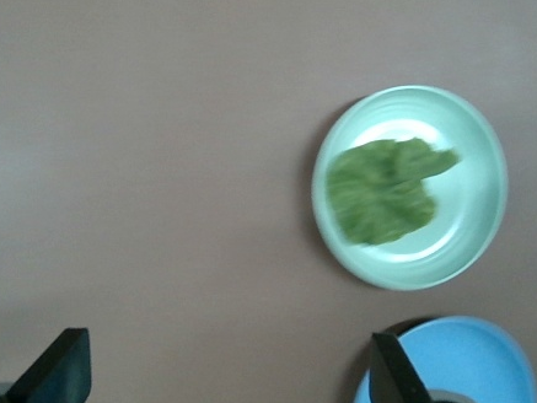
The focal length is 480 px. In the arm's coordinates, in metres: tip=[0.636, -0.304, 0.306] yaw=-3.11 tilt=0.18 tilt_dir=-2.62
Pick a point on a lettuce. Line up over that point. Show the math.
Lettuce: pixel (386, 191)
Going straight down, the gripper lands at: (202, 241)
Gap right in the picture ≈ 0.181 m
Gap up in the picture ≈ 0.043 m
Picture right, in the arm's axes = (cos(yaw), sin(yaw)) = (cos(-3.11), sin(-3.11)) = (-1.000, -0.032)
Picture up, in the arm's axes = (-sin(yaw), cos(yaw)) = (0.032, -1.000)
Move = gap right × picture right + gap up × picture up = 0.181 × (-1.000, -0.032) + 0.043 × (0.032, -1.000) = (-0.180, -0.049) m
Goal = tip + move = (0.636, -0.304) + (-0.180, -0.049) = (0.456, -0.353) m
Length of the move = √((-0.180)² + (-0.049)²) = 0.187 m
Lined up already (within 0.02 m)? 0.187 ≥ 0.02, so no
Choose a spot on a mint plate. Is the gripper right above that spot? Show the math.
Mint plate: pixel (478, 230)
Going straight down, the gripper lands at: (202, 241)
Gap right in the picture ≈ 0.283 m
Gap up in the picture ≈ 0.000 m
Picture right, in the arm's axes = (cos(yaw), sin(yaw)) = (cos(-3.11), sin(-3.11)) = (-1.000, -0.032)
Picture up, in the arm's axes = (-sin(yaw), cos(yaw)) = (0.032, -1.000)
Move = gap right × picture right + gap up × picture up = 0.283 × (-1.000, -0.032) + 0.000 × (0.032, -1.000) = (-0.283, -0.009) m
Goal = tip + move = (0.636, -0.304) + (-0.283, -0.009) = (0.353, -0.313) m
Length of the move = √((-0.283)² + (-0.009)²) = 0.283 m
Lined up (within 0.02 m)? 0.283 ≥ 0.02, so no
